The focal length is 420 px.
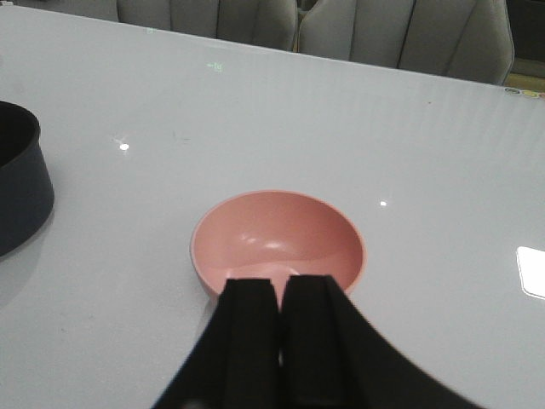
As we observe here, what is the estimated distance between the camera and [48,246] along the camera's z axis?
1.289 ft

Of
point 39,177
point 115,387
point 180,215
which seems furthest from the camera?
point 180,215

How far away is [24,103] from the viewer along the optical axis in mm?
613

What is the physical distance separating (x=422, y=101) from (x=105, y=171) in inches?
20.26

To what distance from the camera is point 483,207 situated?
0.486 meters

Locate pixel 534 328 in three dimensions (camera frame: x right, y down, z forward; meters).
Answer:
(0.224, 0.113, 0.357)

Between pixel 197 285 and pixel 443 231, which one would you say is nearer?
pixel 197 285

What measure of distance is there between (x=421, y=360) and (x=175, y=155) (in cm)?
35.8

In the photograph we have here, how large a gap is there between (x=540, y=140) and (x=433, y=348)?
443mm

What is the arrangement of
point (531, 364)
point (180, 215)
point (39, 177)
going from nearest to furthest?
point (531, 364)
point (39, 177)
point (180, 215)

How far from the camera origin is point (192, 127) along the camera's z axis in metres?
0.590

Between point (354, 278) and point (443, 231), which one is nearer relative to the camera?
point (354, 278)

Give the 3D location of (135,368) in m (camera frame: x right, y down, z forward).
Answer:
(-0.096, 0.125, 0.305)

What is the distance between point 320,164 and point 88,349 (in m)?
0.335

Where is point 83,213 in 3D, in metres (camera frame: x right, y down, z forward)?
(-0.191, 0.019, 0.432)

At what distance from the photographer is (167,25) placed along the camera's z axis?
1.160 meters

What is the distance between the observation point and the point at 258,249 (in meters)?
0.387

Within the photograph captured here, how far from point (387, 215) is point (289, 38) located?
0.695 meters

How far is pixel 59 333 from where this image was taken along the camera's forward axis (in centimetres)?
32.3

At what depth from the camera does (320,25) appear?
3.326 feet

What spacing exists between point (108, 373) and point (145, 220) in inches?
6.50

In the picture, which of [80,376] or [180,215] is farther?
[180,215]

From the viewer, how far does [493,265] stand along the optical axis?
1.355 feet
